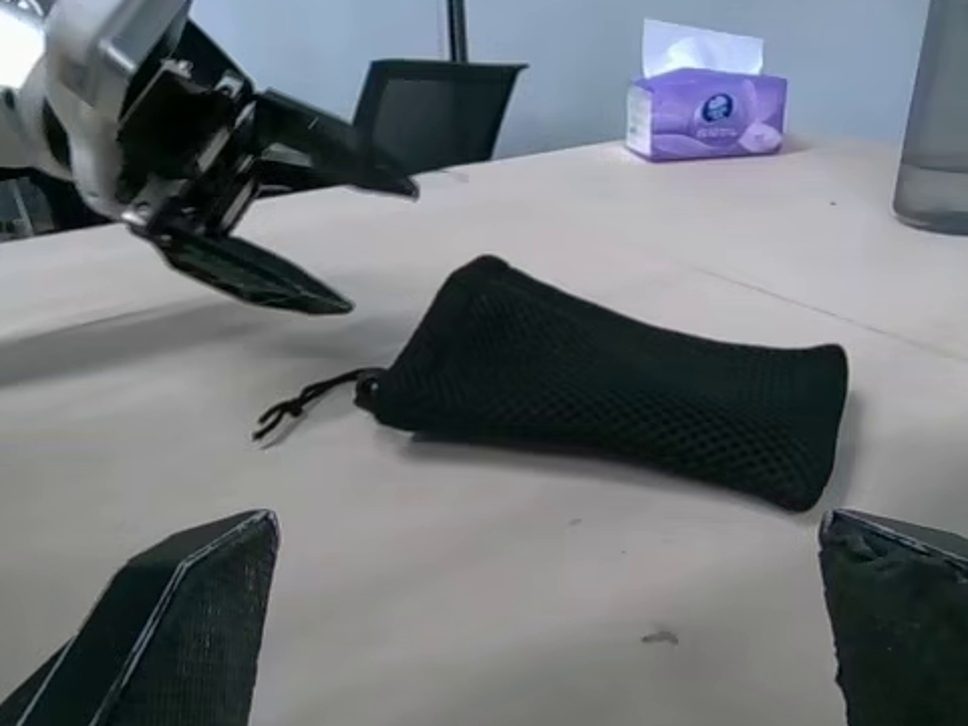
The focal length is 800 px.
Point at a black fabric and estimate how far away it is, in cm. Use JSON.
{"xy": [512, 363], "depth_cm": 27.8}
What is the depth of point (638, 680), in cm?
17.8
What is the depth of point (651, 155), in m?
0.692
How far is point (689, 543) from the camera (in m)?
0.229
